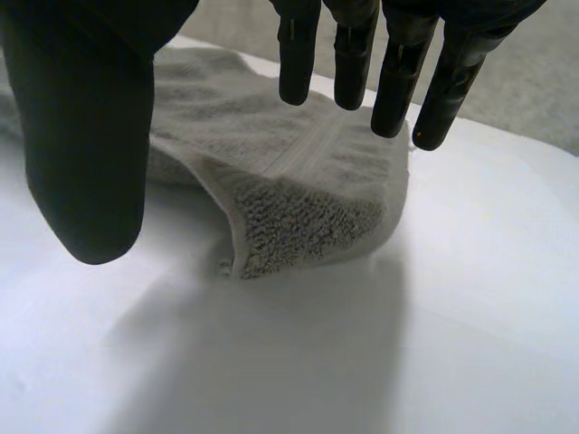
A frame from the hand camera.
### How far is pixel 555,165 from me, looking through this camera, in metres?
0.507 m.

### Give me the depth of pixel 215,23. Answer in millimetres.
670 mm.

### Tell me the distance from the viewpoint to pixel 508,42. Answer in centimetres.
56.3 cm.

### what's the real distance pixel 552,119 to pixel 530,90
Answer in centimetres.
6.4 cm.

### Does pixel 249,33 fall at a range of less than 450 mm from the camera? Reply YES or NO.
NO.

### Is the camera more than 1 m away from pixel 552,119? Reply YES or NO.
NO.

